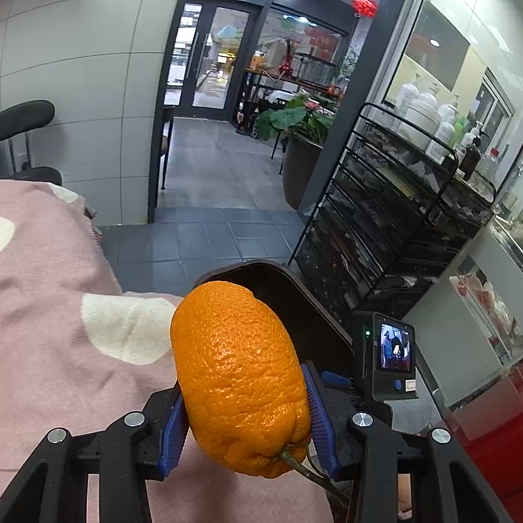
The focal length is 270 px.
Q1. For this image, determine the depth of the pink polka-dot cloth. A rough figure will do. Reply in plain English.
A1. The depth is 15 cm.

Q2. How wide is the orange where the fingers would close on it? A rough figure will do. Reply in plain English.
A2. Approximately 4 cm.

